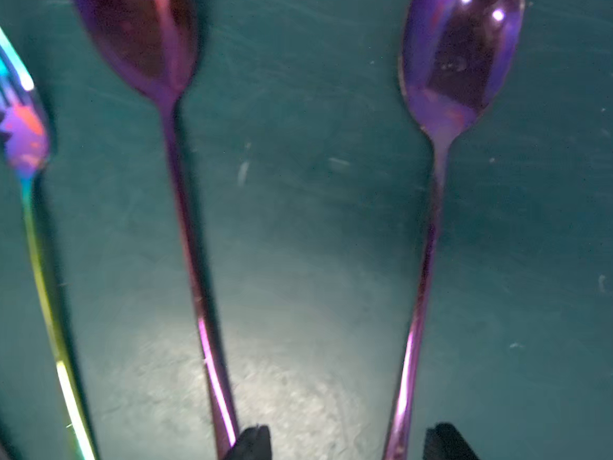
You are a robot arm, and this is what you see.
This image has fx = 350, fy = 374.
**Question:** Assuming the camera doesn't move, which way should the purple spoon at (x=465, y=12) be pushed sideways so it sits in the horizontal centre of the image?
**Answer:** left

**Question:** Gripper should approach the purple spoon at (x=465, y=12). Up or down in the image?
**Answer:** up

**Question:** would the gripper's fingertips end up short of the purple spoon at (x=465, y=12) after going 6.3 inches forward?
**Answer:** no

